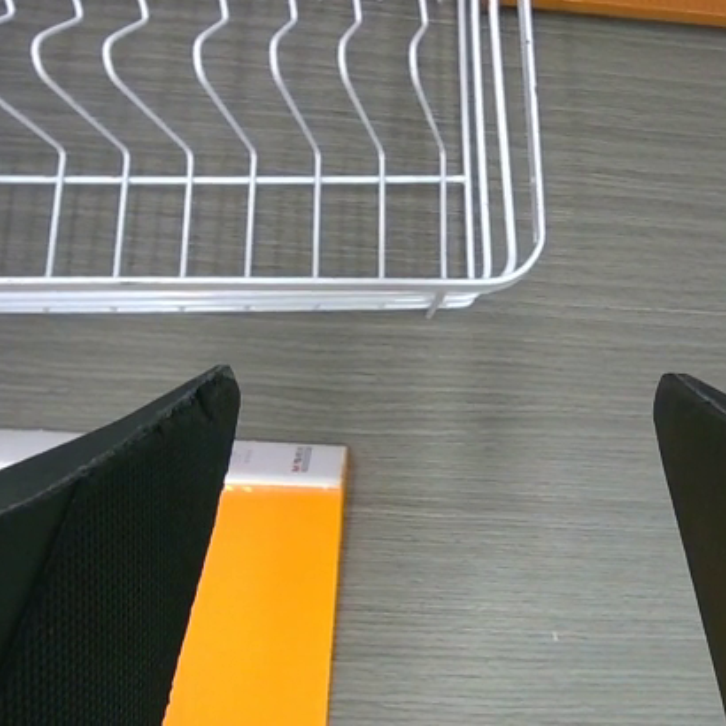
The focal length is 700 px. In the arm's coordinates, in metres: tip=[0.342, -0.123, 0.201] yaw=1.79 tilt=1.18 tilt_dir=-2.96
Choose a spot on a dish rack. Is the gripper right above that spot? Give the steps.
Dish rack: pixel (181, 142)
Going straight down, the gripper lands at: (424, 461)
Offset right in the image ≈ -0.123 m
Offset up in the image ≈ 0.155 m
Image right, in the arm's axes = (cos(yaw), sin(yaw)) = (cos(1.79), sin(1.79)) = (-0.217, 0.976)
Image up, in the arm's axes = (-sin(yaw), cos(yaw)) = (-0.976, -0.217)
Move = offset right × image right + offset up × image up = -0.123 × (-0.217, 0.976) + 0.155 × (-0.976, -0.217) = (-0.125, -0.154) m
Target = tip + move = (0.342, -0.123) + (-0.125, -0.154) = (0.217, -0.277) m
Distance to move = √((-0.125)² + (-0.154)²) = 0.198 m
Lined up (within 0.02 m)? 0.198 ≥ 0.02, so no
